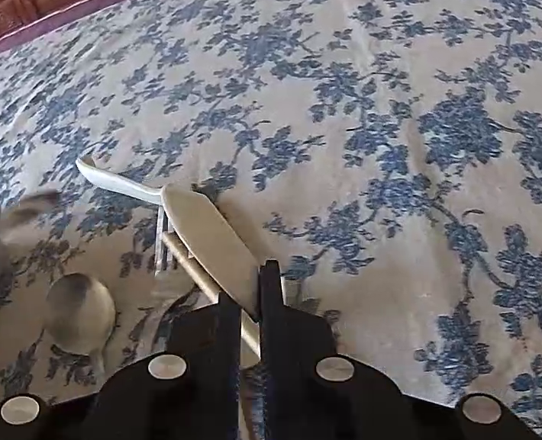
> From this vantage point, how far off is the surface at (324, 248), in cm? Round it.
~24cm.
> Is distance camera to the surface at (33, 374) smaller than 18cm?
No.
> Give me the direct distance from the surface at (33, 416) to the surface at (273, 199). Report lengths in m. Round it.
~0.21m.
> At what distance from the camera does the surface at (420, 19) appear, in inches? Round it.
~14in.
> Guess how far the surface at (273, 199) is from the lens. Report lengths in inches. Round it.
~11in.
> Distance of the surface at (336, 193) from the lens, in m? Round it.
~0.26m.
